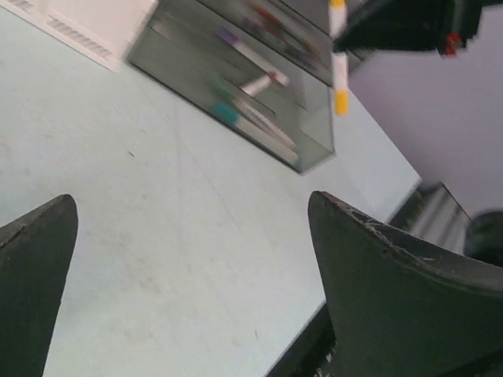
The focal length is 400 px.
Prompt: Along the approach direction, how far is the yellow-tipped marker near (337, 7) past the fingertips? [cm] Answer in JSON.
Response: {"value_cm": 21.9}

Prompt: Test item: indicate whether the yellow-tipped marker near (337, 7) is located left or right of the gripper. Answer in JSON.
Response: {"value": "right"}

